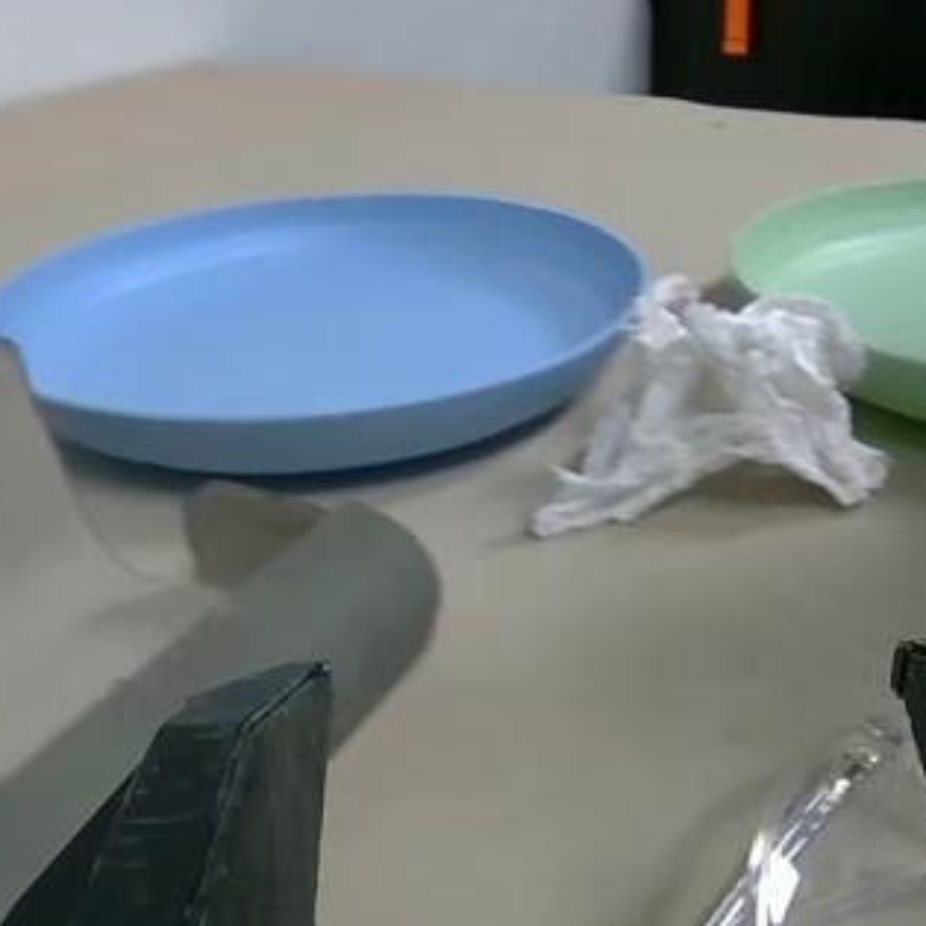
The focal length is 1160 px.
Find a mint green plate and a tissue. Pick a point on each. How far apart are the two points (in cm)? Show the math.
Mint green plate: at (883, 251), depth ≈ 40.5 cm
Tissue: at (730, 389), depth ≈ 26.4 cm
Offset in the image plane ≈ 10.8 cm
Depth offset = 40.5 - 26.4 = 14.1 cm
Straight-line distance = √(offset in the image plane² + depth offset²) = √(10.8² + 14.1²) = 17.8 cm
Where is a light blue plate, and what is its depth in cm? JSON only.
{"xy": [504, 307], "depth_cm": 37.5}
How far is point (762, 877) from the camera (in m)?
0.17
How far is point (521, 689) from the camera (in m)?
0.21
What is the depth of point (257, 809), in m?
0.08
